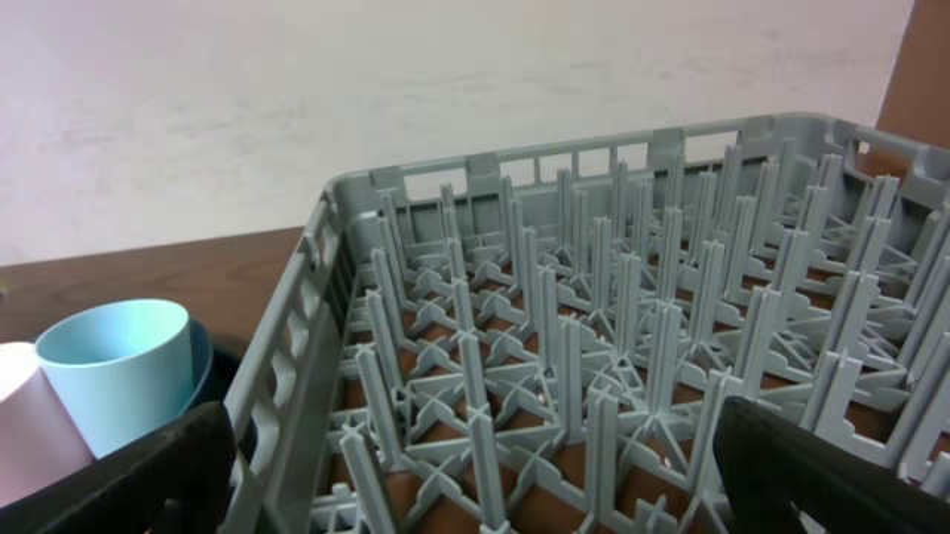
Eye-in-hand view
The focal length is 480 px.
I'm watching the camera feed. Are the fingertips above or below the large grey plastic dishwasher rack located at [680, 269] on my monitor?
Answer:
Below.
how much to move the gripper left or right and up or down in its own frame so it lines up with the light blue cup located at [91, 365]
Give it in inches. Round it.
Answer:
8 inches left, then 3 inches down.
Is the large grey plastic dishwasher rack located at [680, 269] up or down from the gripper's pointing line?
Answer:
Down.
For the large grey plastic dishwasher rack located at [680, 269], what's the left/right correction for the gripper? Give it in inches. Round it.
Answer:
7 inches right.
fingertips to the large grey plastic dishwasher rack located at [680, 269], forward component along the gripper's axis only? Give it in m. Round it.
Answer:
0.29 metres.
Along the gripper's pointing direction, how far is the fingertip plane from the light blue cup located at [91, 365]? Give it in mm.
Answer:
135 millimetres.
